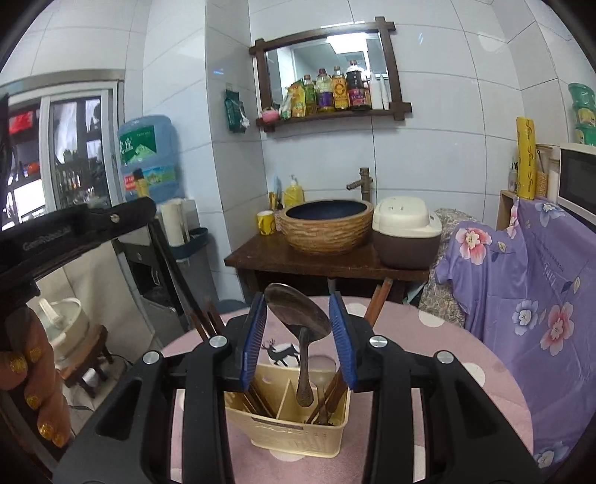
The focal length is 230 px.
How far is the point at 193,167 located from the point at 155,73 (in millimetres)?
625

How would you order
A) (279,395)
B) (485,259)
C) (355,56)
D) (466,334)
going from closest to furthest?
1. (279,395)
2. (466,334)
3. (485,259)
4. (355,56)

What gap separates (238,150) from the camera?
1.00 m

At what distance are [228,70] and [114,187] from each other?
2.630ft

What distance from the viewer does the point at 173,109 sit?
2.702 ft

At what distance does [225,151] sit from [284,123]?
0.34 meters

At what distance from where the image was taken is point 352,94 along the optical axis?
0.83 m

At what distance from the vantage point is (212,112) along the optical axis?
0.80m

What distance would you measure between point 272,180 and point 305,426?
3.939 feet

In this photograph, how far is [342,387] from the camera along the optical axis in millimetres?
197

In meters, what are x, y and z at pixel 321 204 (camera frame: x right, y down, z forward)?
(0.112, -0.172, 1.070)

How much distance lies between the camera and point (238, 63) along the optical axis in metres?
0.89

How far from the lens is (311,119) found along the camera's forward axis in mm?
996

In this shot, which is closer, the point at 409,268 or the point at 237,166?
the point at 409,268

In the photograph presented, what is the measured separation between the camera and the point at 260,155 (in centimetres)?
117.4

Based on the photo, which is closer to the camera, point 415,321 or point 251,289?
point 415,321

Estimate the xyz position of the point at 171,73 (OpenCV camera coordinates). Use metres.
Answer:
(-0.600, -0.797, 0.752)

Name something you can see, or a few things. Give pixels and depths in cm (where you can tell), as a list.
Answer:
- pink polka-dot table (452, 340): 37.3 cm
- metal spoon (298, 311)
- purple floral cloth (528, 282)
- woven basin (326, 227): 76.6 cm
- utensil holder (298, 432): 17.3 cm
- wooden stand (260, 256): 92.1 cm
